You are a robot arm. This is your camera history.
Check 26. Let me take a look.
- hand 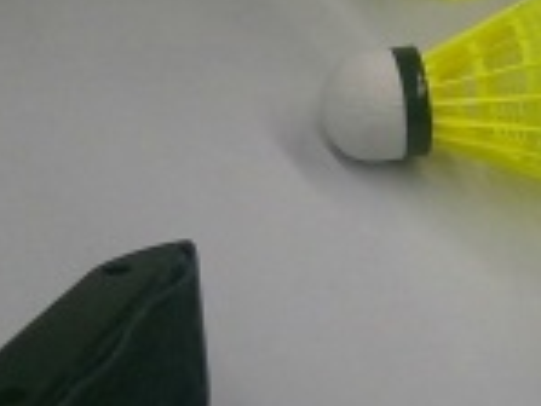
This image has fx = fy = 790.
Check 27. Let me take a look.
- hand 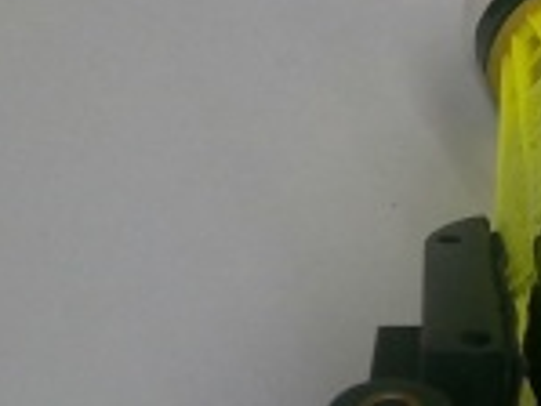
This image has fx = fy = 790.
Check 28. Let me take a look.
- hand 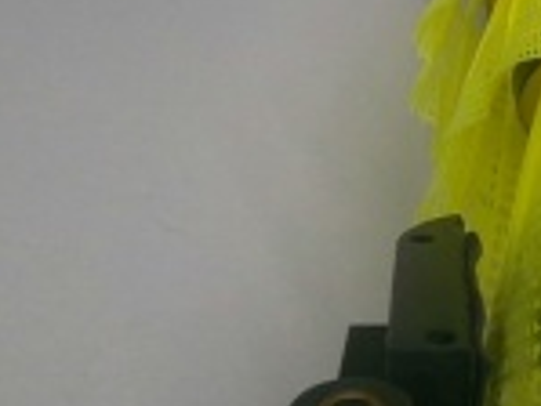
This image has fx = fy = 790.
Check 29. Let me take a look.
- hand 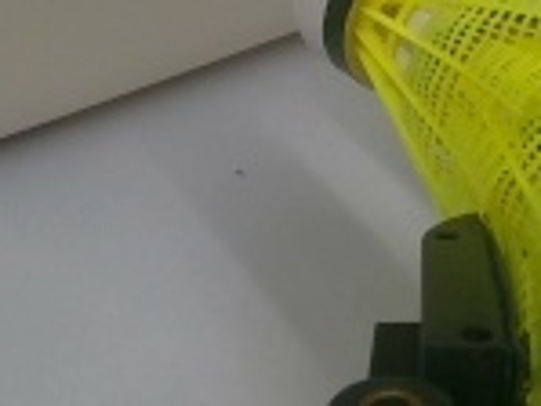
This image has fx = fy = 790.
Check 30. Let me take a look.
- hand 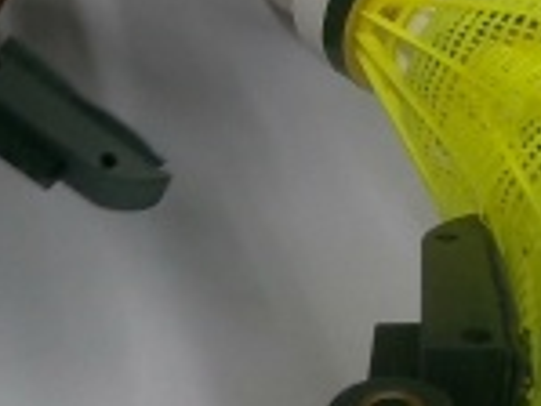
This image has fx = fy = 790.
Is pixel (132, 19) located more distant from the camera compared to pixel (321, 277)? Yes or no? yes
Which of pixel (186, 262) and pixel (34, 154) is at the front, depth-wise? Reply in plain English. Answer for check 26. pixel (186, 262)
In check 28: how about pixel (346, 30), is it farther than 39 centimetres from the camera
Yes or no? no
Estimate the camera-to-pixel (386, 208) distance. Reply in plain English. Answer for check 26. Maybe 18.8 centimetres.
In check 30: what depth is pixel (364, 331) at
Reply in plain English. 18.9 centimetres.
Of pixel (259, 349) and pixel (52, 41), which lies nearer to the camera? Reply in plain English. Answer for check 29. Pixel (259, 349) is closer to the camera.
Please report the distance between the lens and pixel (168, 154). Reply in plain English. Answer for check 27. That's 14.5 centimetres.
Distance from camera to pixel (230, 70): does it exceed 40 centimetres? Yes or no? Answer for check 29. no
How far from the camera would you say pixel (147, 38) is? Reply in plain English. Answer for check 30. The camera is 27.4 centimetres from pixel (147, 38).
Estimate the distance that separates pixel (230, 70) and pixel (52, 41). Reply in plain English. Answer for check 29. 4.9 centimetres or so.
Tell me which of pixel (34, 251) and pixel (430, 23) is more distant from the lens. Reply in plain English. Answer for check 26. The more distant is pixel (430, 23).
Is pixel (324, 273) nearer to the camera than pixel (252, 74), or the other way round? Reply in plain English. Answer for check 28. Pixel (324, 273), by the look of it.
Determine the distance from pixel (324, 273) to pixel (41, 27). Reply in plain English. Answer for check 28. Roughly 8.1 centimetres.
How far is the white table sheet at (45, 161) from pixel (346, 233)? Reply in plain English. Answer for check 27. approx 5.3 centimetres
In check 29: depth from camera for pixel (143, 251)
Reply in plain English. About 18.6 centimetres.
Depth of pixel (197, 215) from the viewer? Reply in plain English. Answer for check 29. 19.2 centimetres, roughly.
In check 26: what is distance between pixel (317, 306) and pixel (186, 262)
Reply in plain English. Around 7.3 centimetres.
